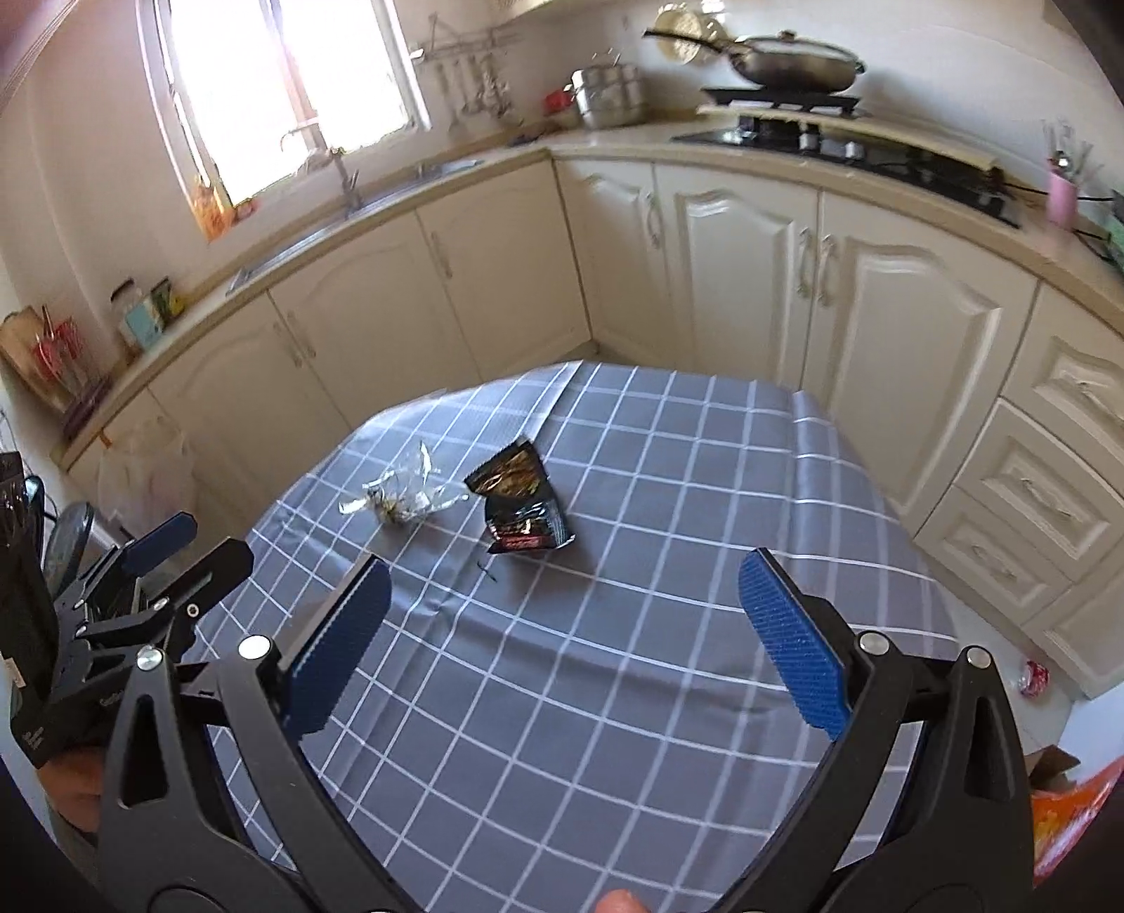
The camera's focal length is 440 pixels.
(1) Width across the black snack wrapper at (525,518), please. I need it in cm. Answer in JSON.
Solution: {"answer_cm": 4.7}
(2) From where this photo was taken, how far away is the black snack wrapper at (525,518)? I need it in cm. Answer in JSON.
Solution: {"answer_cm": 26.4}
